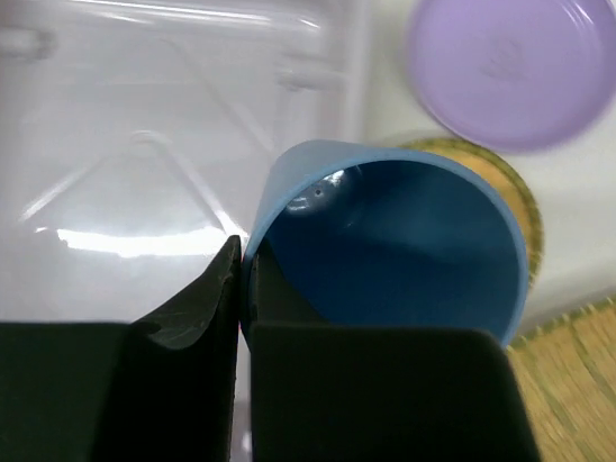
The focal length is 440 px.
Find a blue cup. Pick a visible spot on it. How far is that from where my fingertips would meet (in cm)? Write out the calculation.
Where the fingertips would meet: pixel (248, 245), depth ≈ 14.9 cm
Blue cup: pixel (389, 237), depth ≈ 19.7 cm
Ahead = object depth - fingertip depth = 19.7 - 14.9 = 4.8 cm
Right of the fingertips ≈ 6.1 cm
Down from the fingertips ≈ 0.3 cm
Total distance = √(ahead² + right² + down²) = √(4.8² + 6.1² + 0.3²) = 7.8 cm
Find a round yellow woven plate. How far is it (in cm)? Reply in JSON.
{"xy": [482, 161], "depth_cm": 40.8}
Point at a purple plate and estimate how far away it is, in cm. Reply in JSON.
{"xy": [512, 37], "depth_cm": 43.2}
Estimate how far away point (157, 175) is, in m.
0.439
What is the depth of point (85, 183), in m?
0.442
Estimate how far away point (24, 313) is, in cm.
43.2
